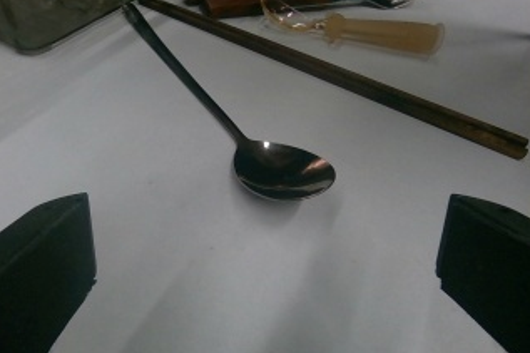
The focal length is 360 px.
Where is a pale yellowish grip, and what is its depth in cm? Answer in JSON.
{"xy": [415, 37], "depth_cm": 24.4}
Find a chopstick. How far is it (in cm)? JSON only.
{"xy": [484, 134], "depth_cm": 20.2}
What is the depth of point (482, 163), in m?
0.196
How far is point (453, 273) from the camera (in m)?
0.079
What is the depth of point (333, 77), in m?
0.218
